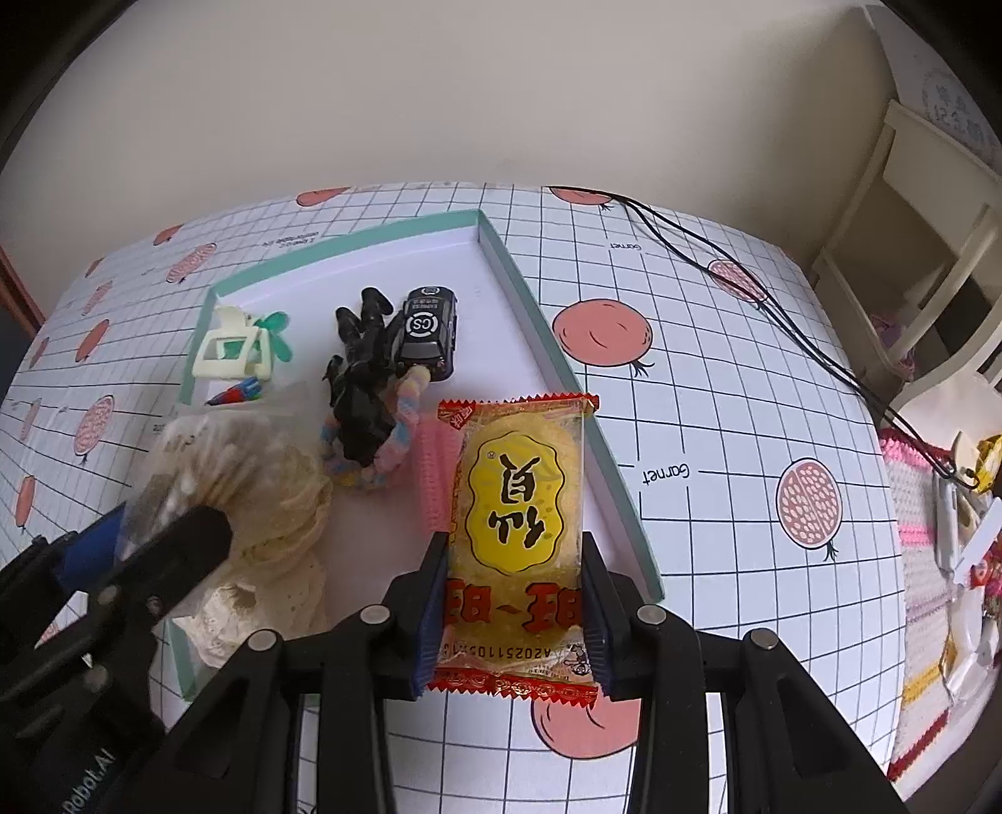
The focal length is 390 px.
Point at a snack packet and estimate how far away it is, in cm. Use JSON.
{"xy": [513, 637], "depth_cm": 9.2}
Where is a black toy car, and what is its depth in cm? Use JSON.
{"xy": [426, 340], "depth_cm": 19.4}
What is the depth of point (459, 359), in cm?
22.4
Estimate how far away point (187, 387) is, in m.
0.184
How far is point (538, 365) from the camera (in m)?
0.223
